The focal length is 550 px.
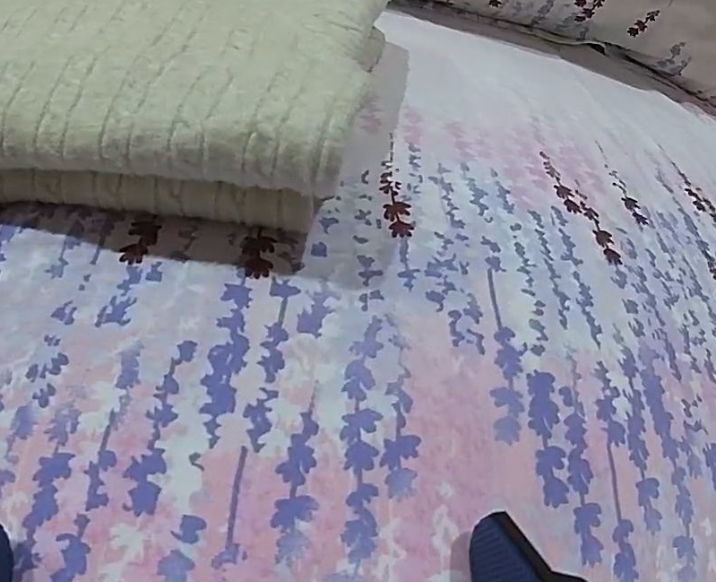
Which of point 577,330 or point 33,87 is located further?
point 577,330

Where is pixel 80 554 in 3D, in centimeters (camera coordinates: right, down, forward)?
(-5.7, 5.5, 9.4)

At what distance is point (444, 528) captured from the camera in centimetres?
11.4

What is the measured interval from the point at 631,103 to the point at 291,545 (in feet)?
1.133

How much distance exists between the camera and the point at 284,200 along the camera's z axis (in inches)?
6.09

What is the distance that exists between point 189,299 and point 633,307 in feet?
0.486

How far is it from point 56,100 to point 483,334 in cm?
13.8

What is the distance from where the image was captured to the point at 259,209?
0.156 metres

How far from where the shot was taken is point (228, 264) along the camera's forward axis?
15.8 cm

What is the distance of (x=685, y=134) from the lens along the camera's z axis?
1.025ft

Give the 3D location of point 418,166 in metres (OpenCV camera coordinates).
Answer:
(0.025, -0.048, 0.211)

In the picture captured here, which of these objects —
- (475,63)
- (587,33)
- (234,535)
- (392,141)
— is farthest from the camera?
(587,33)

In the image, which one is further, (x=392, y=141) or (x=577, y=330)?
(x=392, y=141)

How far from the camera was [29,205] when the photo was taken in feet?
0.505

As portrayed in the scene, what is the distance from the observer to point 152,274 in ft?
0.496

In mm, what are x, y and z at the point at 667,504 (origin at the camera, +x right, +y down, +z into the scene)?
(89, 53, 127)

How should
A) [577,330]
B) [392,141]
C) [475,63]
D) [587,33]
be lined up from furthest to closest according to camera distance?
[587,33] > [475,63] > [392,141] > [577,330]

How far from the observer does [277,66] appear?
15.2 cm

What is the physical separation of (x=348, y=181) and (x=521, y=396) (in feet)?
0.318

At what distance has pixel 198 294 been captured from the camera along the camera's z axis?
14.9cm

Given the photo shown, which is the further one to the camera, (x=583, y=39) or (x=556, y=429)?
(x=583, y=39)

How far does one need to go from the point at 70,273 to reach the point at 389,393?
0.096 m

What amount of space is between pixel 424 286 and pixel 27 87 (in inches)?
5.22
